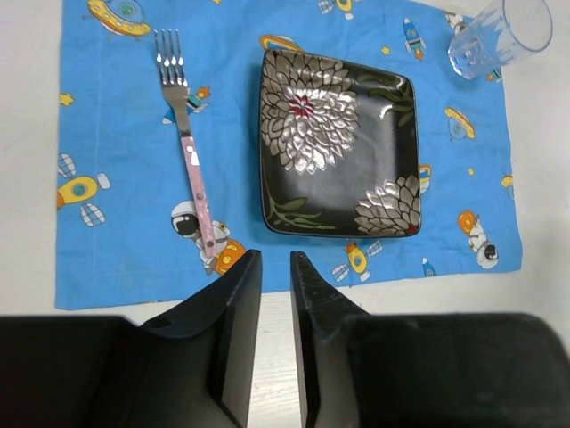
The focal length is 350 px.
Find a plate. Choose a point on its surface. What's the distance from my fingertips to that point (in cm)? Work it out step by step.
Where the fingertips would meet: pixel (273, 257), depth ≈ 14.9 cm
Plate: pixel (339, 134), depth ≈ 39.1 cm
Ahead = object depth − fingertip depth = 39.1 − 14.9 = 24.2 cm
Right of the fingertips ≈ 6.4 cm
Down from the fingertips ≈ -11.1 cm
Distance = √(ahead² + right² + down²) = √(24.2² + 6.4² + (-11.1)²) = 27.4 cm
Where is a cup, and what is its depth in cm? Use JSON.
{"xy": [511, 30], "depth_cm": 39.8}
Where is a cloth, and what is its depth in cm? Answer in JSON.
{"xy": [126, 207], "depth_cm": 31.2}
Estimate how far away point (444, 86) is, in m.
0.459
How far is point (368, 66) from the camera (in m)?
0.395
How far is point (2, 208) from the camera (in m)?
0.280
